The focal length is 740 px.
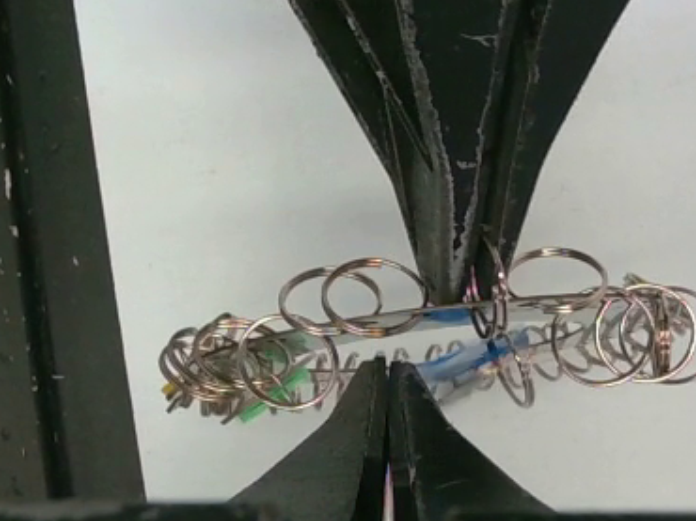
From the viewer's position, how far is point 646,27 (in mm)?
464

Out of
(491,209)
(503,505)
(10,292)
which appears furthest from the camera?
(10,292)

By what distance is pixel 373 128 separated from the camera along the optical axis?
0.156 m

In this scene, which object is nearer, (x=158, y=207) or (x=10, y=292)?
(x=10, y=292)

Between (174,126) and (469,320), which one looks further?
(174,126)

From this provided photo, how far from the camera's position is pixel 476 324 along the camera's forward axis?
0.157m

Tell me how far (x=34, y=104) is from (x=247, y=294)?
0.149 m

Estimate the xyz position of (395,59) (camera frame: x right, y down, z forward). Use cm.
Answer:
(0.9, -3.5, 12.9)

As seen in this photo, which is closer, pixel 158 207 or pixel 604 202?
pixel 158 207

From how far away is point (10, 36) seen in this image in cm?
40.1

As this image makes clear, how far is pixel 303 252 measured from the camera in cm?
39.7

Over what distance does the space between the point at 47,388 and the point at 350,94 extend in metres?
0.275

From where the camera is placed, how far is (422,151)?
13.6 centimetres

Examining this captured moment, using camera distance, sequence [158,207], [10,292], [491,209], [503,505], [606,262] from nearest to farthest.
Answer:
1. [503,505]
2. [491,209]
3. [10,292]
4. [158,207]
5. [606,262]

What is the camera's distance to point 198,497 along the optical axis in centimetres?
36.2

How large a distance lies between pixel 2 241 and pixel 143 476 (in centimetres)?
13.4

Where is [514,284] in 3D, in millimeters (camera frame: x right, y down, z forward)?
(95, 14, 413)

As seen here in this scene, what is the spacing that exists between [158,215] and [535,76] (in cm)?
30.1

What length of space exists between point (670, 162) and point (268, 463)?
0.987 ft

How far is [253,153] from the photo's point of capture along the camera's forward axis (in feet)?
1.324

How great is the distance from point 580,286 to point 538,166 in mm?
309

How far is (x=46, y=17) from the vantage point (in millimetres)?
405

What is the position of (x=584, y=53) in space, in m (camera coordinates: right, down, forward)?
(0.037, -0.033, 0.115)
